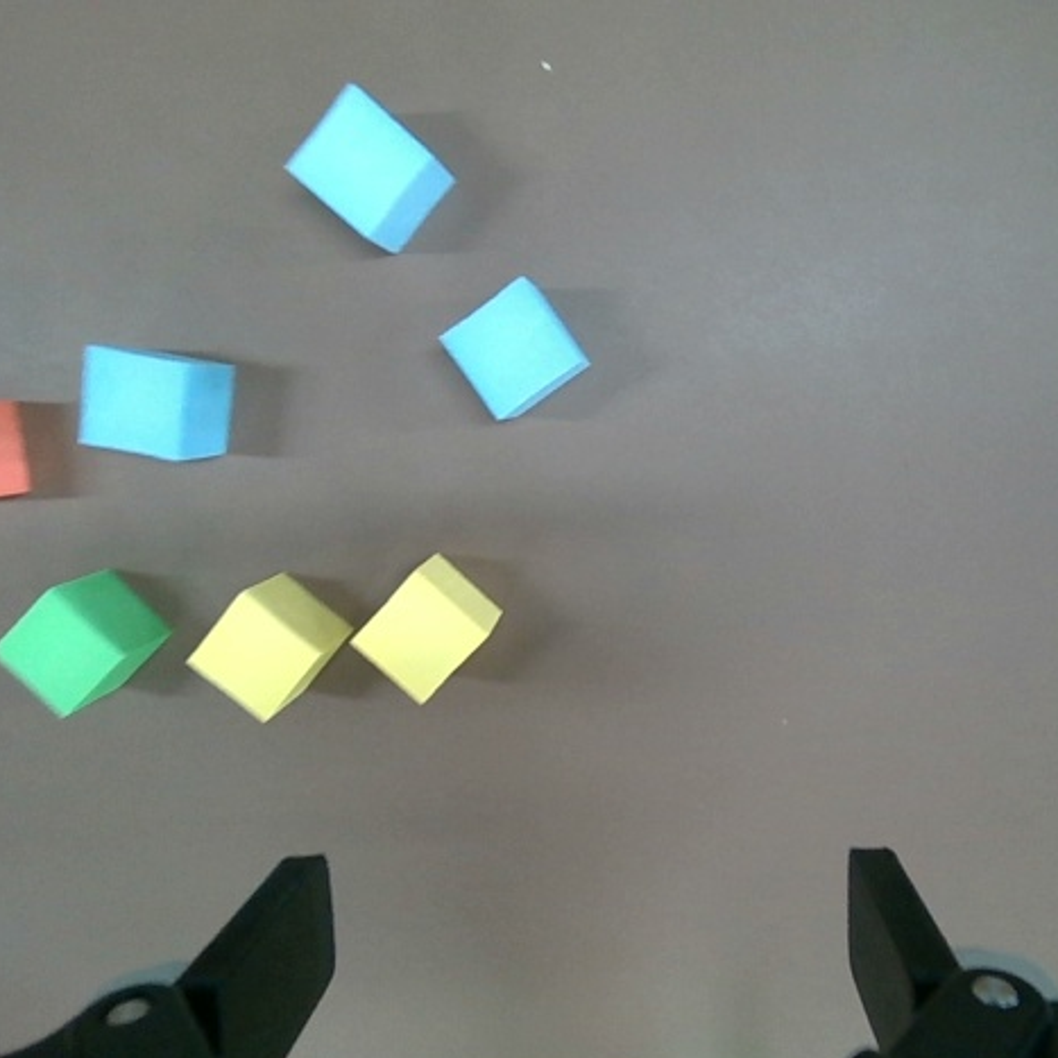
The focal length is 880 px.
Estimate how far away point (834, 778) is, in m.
0.617
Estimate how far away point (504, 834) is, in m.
0.629
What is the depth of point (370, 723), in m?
0.617
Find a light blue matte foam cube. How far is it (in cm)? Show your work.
Position in the image: (359, 159)
Edge pixels: (337, 211), (405, 129)
Apparent size = √((405 - 337)² + (211 - 129)²) = 107 px
Real size ≈ 6.0 cm
Depth = focal length × real size / apparent size = 880 × 6.0 / 107 = 49.3 cm
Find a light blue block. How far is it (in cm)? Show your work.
Position in the image: (515, 350)
Edge pixels: (483, 305), (546, 394)
Apparent size = √((546 - 483)² + (394 - 305)²) = 109 px
Real size ≈ 6.3 cm
Depth = focal length × real size / apparent size = 880 × 6.3 / 109 = 50.9 cm
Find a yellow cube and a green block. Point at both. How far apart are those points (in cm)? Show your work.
Yellow cube: pixel (272, 640), depth ≈ 54.5 cm
Green block: pixel (87, 635), depth ≈ 54.6 cm
Difference in the image plane ≈ 11.9 cm
Depth difference = 54.6 - 54.5 = 0.1 cm
Distance = √(difference in the image plane² + depth difference²) = √(11.9² + 0.1²) = 11.9 cm
